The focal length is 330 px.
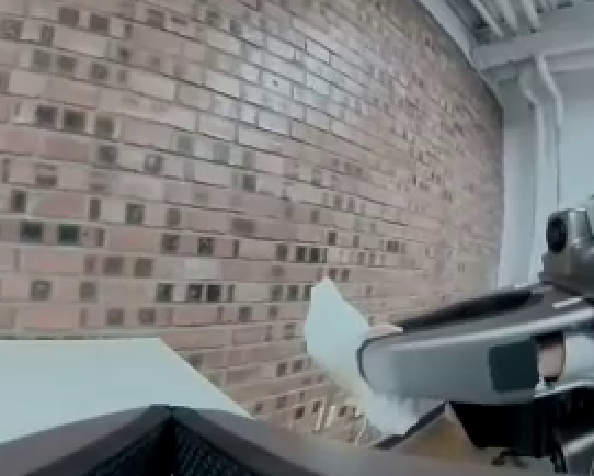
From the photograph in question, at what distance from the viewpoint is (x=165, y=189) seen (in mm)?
709

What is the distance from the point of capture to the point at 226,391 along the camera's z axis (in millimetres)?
883

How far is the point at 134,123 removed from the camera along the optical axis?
64.5 centimetres

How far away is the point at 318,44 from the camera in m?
1.087

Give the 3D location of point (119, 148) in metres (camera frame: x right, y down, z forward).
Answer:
(-0.367, -0.201, 0.623)

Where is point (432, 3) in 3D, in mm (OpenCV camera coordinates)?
(911, -1360, 1850)

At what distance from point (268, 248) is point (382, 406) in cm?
79.8

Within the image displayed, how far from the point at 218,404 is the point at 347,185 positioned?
898 millimetres

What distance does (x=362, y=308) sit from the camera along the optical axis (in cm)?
132.5

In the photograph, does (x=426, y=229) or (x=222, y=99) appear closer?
(x=222, y=99)

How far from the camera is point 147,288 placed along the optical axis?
0.692 meters

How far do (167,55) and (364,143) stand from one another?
2.622 ft

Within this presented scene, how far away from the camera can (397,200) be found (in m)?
1.465

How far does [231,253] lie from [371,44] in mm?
1073

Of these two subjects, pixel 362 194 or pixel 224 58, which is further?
pixel 362 194

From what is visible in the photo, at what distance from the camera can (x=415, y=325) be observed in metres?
0.173

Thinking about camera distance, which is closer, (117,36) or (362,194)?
(117,36)

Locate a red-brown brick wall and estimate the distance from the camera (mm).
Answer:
[14, 55], 441 mm
